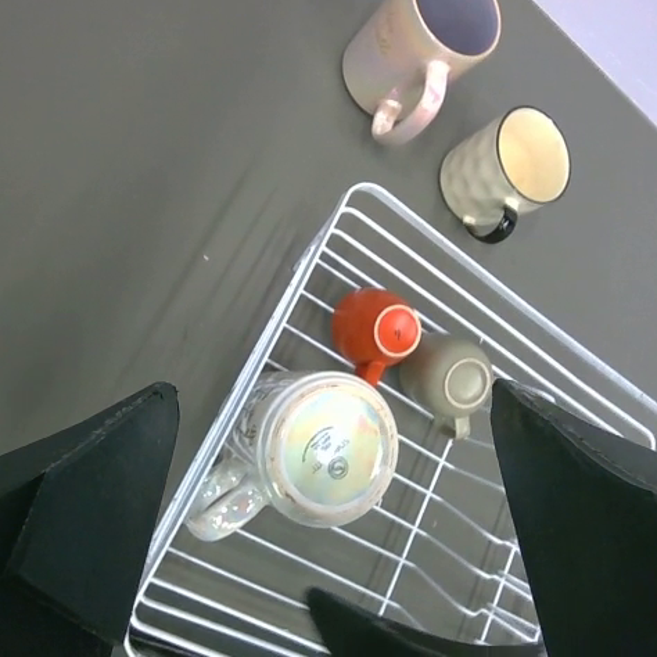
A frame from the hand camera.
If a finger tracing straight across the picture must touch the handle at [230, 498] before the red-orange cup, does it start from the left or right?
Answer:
left
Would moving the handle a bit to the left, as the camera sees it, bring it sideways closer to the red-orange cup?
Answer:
no
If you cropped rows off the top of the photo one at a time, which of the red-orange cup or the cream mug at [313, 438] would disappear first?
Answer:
the red-orange cup
